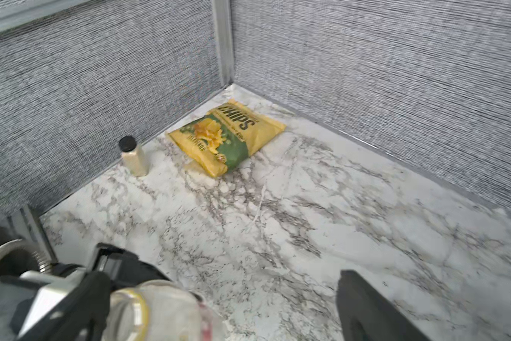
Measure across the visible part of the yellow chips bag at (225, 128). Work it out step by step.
Actual span ≈ 16.6 cm
Opposite edges: (214, 108), (244, 159)
Apparent span = √((244 − 214)² + (159 − 108)²) = 59 px
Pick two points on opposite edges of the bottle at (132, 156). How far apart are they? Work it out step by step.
Actual span ≈ 10.8 cm
Opposite edges: (123, 137), (142, 176)
Apparent span = √((142 − 123)² + (176 − 137)²) = 43 px
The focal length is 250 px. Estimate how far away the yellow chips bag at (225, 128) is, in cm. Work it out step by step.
Distance from the camera = focal length × actual span ÷ apparent span = 250 × 16.6 ÷ 59 = 70.3 cm
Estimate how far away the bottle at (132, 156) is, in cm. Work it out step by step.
Distance from the camera = focal length × actual span ÷ apparent span = 250 × 10.8 ÷ 43 = 62.8 cm
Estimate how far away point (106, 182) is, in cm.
68.8
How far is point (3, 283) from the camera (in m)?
0.152
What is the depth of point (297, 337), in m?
0.418
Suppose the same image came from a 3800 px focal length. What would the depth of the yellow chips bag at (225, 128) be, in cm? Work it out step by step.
Distance from the camera = focal length × actual span ÷ apparent span = 3800 × 16.6 ÷ 59 = 1069.2 cm
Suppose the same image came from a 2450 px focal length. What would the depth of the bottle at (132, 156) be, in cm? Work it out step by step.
Distance from the camera = focal length × actual span ÷ apparent span = 2450 × 10.8 ÷ 43 = 615.3 cm
